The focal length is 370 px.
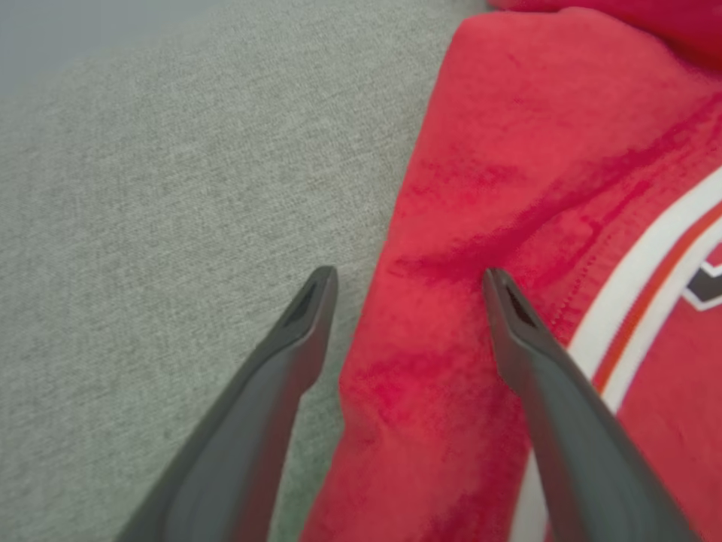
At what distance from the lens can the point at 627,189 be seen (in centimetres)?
10.0

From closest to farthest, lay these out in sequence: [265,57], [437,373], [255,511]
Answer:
[255,511] → [437,373] → [265,57]

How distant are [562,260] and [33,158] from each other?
0.211 metres

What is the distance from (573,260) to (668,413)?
0.044m

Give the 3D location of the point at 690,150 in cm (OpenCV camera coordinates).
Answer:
(10.2, -3.7, 10.0)

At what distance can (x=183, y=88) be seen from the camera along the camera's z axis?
166 mm

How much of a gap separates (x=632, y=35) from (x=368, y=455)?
14.4cm

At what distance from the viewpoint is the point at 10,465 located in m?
0.108

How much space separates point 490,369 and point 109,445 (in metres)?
0.105

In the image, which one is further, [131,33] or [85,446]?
[131,33]

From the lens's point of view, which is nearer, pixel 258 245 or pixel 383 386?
pixel 383 386

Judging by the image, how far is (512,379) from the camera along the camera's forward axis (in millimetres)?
78

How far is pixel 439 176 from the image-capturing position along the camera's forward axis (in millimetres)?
105

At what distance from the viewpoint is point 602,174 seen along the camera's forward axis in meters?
0.097

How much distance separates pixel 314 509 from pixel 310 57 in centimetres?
16.7

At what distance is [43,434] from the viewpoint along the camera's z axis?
0.110m

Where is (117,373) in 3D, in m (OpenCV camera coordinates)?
(-0.070, 0.030, 0.113)

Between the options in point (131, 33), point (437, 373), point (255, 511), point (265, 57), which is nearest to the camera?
point (255, 511)

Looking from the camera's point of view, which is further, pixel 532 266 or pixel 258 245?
pixel 258 245

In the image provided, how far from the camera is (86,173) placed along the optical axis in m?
0.151

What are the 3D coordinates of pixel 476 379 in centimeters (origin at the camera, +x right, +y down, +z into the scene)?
(3.0, 2.8, 9.2)

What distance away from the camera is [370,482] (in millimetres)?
86

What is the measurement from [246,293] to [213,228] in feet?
0.094
